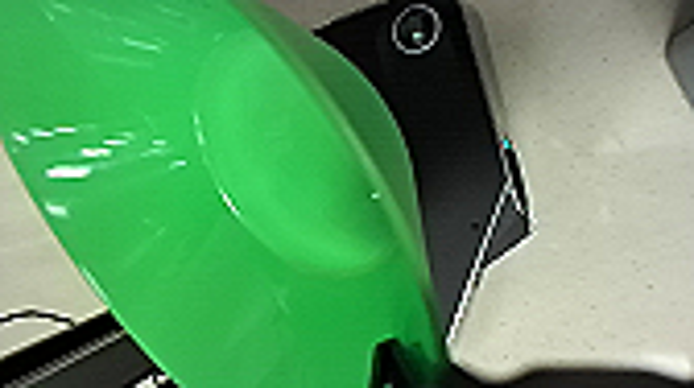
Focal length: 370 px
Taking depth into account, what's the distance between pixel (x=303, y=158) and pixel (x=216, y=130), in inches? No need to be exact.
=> Around 2 inches
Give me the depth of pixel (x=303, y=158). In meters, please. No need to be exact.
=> Around 0.19 meters
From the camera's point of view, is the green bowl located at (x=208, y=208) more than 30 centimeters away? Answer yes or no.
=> No
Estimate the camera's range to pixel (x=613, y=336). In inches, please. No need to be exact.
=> Around 28 inches
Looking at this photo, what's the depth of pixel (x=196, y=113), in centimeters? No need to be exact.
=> Around 19 centimeters
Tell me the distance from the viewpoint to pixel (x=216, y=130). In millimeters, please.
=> Around 194 millimeters
